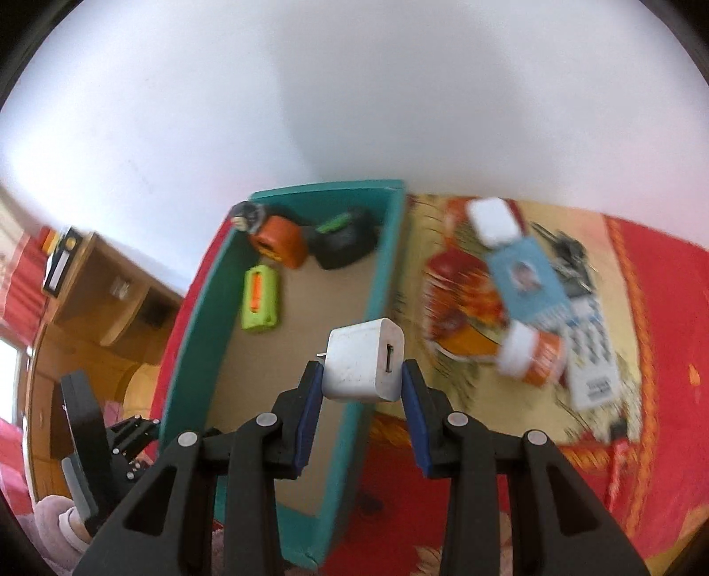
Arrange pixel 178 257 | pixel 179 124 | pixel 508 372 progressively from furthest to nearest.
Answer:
1. pixel 178 257
2. pixel 179 124
3. pixel 508 372

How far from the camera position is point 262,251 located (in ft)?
0.95

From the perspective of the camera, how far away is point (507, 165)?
8.68 inches

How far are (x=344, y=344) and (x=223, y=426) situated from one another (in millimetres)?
200

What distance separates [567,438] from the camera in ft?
0.45

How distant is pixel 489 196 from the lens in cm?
25.3

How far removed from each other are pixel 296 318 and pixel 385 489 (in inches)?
6.65

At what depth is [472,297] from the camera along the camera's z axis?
21.2 cm

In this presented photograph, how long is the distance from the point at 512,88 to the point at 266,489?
28.5 centimetres

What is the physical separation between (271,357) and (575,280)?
28.0 centimetres

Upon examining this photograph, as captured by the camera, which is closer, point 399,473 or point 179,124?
point 399,473

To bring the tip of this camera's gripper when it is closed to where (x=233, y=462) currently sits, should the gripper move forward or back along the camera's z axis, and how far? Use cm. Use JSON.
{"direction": "back", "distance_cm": 7.4}

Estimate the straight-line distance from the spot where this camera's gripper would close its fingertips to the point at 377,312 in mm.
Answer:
57

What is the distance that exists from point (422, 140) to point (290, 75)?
0.14 metres

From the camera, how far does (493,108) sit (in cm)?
17.4

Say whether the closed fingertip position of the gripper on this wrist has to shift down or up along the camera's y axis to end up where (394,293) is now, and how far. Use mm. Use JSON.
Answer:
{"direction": "up", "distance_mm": 41}

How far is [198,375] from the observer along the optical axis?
232 mm

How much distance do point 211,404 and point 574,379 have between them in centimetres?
33.2

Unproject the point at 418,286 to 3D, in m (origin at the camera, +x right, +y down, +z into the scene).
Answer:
(0.051, -0.011, 0.232)

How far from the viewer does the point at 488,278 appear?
0.21 meters

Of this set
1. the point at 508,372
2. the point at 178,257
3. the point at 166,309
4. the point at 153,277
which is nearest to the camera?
the point at 508,372

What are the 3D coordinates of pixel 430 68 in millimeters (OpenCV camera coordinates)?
(58, -189, 159)

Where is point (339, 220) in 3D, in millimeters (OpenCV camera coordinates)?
(-18, -67, 228)

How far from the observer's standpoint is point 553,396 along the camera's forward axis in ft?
0.52

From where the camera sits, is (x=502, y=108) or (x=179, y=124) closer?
(x=502, y=108)

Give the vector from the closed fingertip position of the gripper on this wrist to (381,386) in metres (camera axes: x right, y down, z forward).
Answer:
(0.007, -0.003, -0.027)

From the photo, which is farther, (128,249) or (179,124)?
(128,249)
